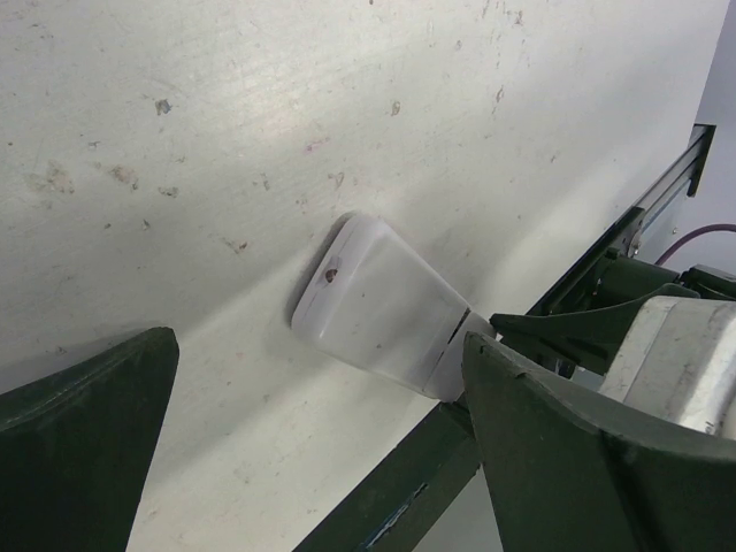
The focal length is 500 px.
depth order point 366,216 vs point 618,274 - farther = Point 618,274.
depth order point 634,296 vs point 100,338 - farther = Point 634,296.
depth order point 694,94 vs point 600,202 - farther = Point 694,94.
point 324,300 depth estimate = 18.2 cm.
d(point 694,94, point 618,274) = 22.2 cm.
line length point 100,338 to point 366,216 = 10.0 cm.
